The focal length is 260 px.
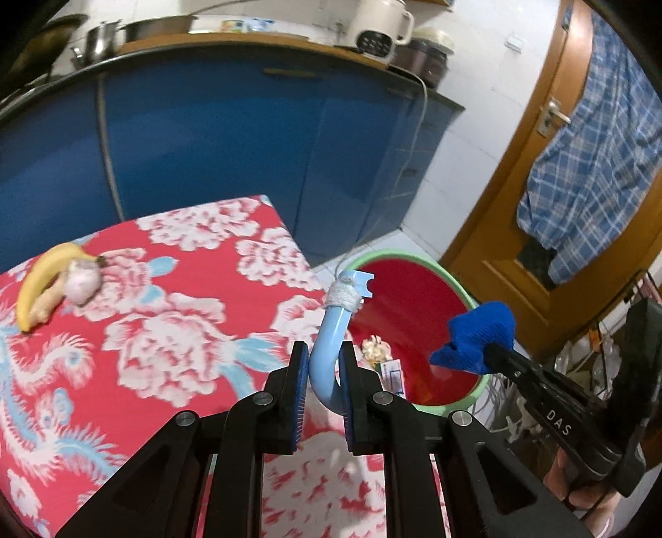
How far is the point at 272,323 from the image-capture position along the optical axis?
246 millimetres

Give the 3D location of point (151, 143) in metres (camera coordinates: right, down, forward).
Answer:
(-0.298, -0.240, 0.314)

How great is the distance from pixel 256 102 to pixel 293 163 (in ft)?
0.673

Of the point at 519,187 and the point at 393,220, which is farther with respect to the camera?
the point at 393,220

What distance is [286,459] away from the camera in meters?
0.166

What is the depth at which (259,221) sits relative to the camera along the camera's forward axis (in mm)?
342

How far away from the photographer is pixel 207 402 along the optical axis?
7.11 inches

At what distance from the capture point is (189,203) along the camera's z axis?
46.2 centimetres

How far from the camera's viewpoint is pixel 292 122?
0.482 m

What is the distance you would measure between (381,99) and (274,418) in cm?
77.8

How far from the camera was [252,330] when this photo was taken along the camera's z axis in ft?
0.773

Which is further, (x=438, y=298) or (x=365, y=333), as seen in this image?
(x=365, y=333)

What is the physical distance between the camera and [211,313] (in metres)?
0.235

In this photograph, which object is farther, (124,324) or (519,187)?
(519,187)

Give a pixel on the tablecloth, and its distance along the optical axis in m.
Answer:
(165, 330), 0.209 m

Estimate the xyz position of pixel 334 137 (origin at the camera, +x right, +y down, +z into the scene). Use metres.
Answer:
(0.024, -0.384, 0.593)

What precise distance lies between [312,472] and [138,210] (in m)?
0.507

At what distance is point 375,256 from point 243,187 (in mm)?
358
